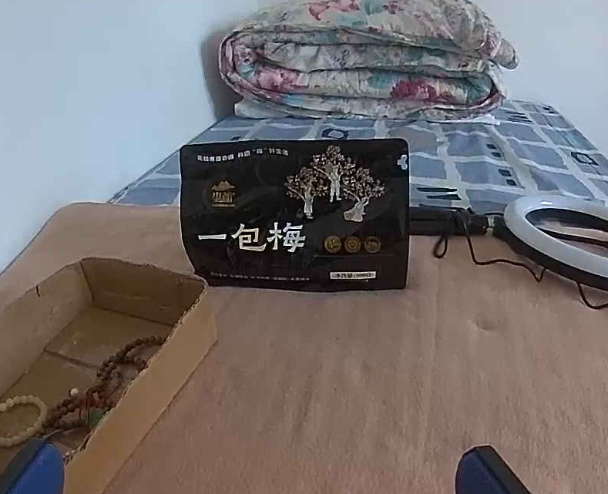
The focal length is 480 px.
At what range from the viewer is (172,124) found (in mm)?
1036

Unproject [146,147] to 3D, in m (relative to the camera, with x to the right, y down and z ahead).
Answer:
(-0.321, -0.213, 0.937)

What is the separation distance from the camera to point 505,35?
4.597 feet

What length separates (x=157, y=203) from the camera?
0.76 m

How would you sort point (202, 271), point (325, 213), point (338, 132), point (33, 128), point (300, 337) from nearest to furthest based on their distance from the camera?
point (300, 337) < point (325, 213) < point (202, 271) < point (33, 128) < point (338, 132)

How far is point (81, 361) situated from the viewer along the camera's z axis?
39.3 centimetres

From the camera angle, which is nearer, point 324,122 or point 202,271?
point 202,271

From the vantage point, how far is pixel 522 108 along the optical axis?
136.7 centimetres

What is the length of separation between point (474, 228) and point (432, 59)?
2.175ft

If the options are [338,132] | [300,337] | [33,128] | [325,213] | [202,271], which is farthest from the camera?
[338,132]

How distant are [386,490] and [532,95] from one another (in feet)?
5.16

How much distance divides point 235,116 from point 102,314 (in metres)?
0.94

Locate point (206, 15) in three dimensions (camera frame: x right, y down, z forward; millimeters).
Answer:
(-242, -629, 1152)

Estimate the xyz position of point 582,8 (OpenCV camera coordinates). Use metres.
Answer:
(0.968, -0.840, 1.276)

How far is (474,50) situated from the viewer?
102.1 cm

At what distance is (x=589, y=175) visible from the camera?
0.86 meters

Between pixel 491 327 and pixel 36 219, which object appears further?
pixel 36 219

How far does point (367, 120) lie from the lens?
3.819 feet

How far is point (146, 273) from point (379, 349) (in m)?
0.23

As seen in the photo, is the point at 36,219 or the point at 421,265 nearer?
the point at 421,265

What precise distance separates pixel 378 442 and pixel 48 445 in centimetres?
27.2

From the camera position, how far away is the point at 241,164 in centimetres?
47.8

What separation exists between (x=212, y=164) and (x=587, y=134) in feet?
5.05
